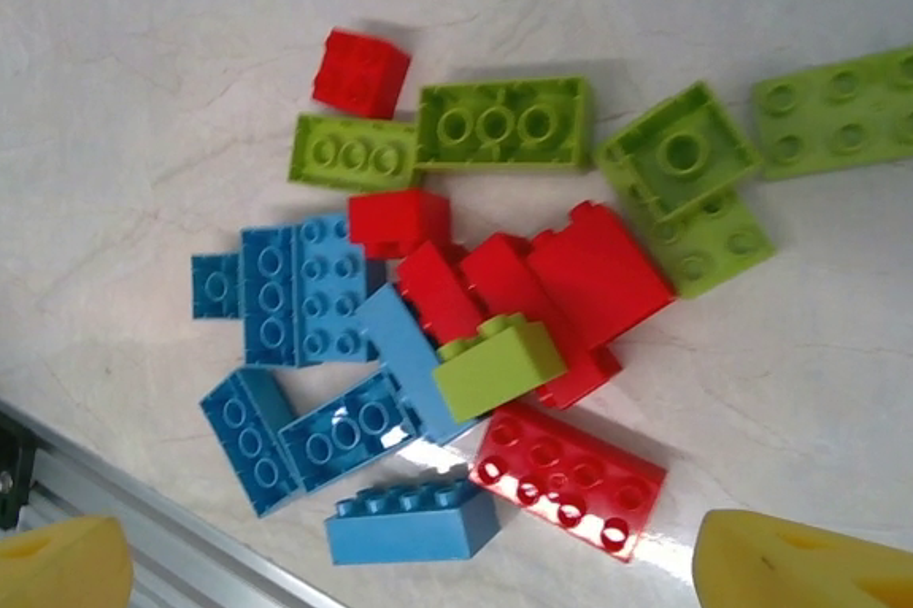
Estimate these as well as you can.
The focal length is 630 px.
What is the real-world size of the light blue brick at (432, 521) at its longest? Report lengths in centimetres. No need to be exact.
7
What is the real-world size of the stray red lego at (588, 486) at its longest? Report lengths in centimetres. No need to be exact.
6
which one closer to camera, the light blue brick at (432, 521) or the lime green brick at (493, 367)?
lime green brick
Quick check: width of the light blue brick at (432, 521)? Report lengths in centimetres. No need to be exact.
3
